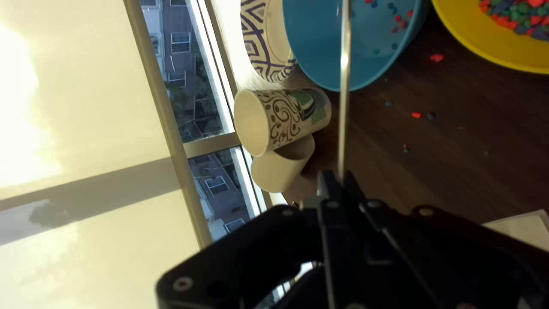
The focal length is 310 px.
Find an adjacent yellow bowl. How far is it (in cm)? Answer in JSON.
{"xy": [515, 50], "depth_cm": 19.7}
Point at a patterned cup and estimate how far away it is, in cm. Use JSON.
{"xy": [279, 115], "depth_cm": 37.1}
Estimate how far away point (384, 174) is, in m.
0.379
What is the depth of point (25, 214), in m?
0.678
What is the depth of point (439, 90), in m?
0.299
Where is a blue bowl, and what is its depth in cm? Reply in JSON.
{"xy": [311, 15], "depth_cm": 35.5}
